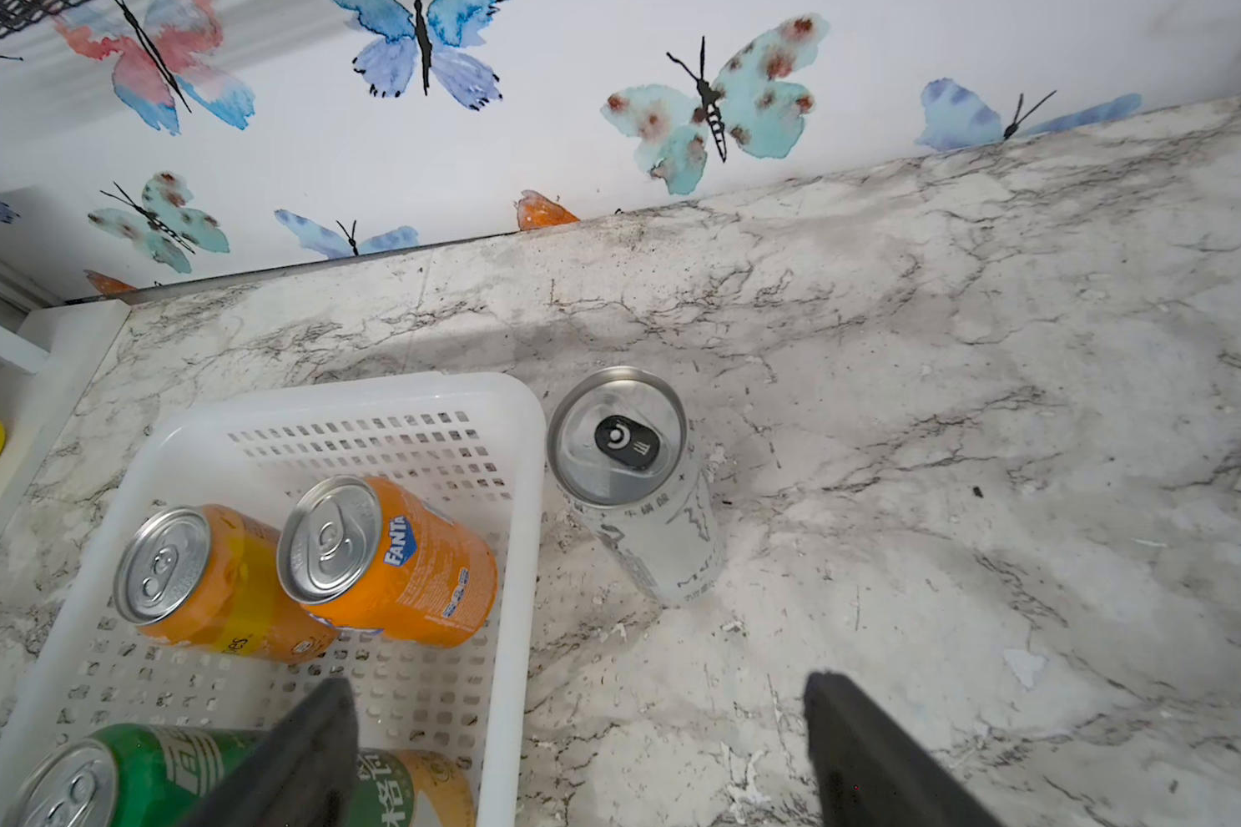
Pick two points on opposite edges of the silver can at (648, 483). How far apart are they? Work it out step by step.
Real size ≈ 4.8 cm
Opposite edges: (576, 514), (702, 462)
Size in pixels = √((702 − 576)² + (514 − 462)²) = 136 px
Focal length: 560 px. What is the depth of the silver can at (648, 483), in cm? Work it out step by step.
Depth = focal length × real size ÷ size in pixels = 560 × 4.8 ÷ 136 = 19.8 cm
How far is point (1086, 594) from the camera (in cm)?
26.0
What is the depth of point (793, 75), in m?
0.377
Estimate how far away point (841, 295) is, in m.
0.369
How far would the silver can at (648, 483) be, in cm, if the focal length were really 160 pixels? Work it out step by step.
Depth = focal length × real size ÷ size in pixels = 160 × 4.8 ÷ 136 = 5.6 cm
